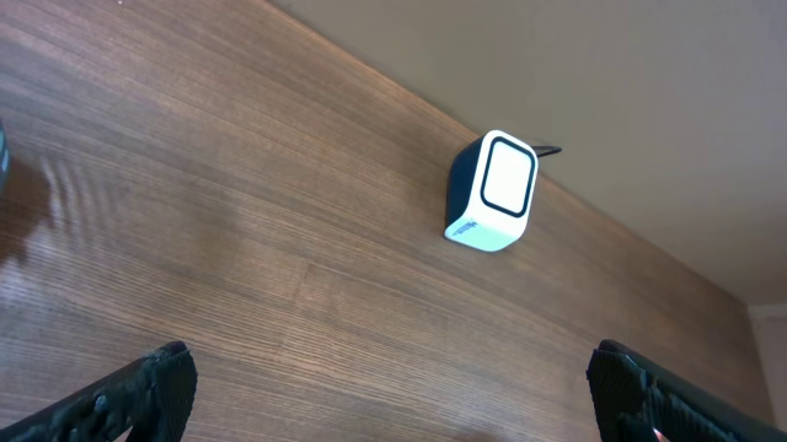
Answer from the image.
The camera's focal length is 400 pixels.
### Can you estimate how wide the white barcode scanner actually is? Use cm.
Measured across, the white barcode scanner comes to 10.3 centimetres.

